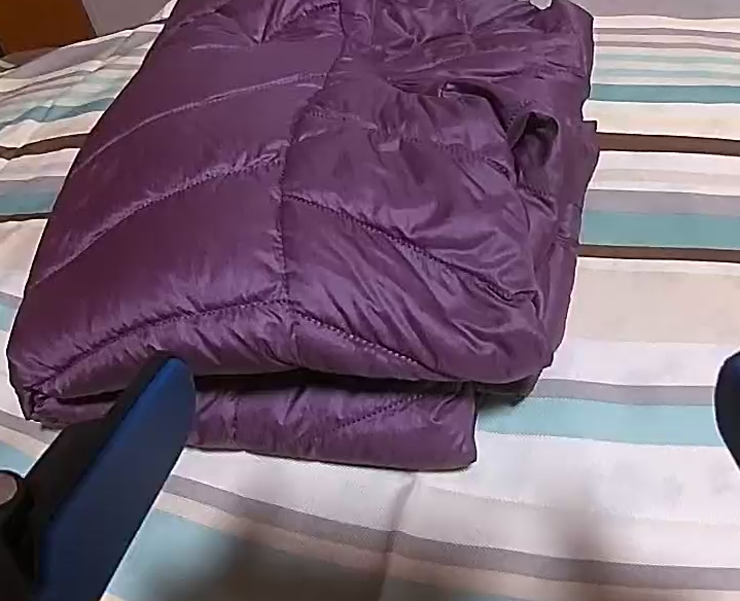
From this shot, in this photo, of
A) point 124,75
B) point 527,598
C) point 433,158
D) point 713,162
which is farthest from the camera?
point 124,75

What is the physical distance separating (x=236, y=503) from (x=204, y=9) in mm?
284

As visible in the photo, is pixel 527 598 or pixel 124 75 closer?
pixel 527 598

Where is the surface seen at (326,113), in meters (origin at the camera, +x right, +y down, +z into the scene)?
(-0.018, -0.075, 0.250)

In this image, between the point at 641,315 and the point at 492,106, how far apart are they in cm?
11.0

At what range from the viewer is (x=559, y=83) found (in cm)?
25.5

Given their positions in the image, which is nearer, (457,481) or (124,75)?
(457,481)

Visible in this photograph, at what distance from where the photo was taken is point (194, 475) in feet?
0.868

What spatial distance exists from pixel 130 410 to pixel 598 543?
167mm

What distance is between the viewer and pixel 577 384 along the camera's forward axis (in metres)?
0.244

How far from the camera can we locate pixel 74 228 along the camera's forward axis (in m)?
0.266

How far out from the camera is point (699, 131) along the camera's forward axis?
1.062 ft

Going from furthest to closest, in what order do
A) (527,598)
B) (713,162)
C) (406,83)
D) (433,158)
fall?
1. (713,162)
2. (406,83)
3. (433,158)
4. (527,598)

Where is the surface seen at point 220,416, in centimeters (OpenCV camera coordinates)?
(-5.9, 4.7, 24.6)

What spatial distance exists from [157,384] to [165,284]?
121 mm

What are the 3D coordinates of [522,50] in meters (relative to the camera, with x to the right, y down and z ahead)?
(0.071, -0.116, 0.276)

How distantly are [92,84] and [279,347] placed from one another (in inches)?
19.32

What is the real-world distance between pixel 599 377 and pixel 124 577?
8.42 inches

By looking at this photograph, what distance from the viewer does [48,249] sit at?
276 millimetres

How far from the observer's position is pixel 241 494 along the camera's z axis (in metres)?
0.252

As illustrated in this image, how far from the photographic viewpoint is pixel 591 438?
8.97 inches

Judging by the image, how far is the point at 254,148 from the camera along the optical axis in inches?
9.58
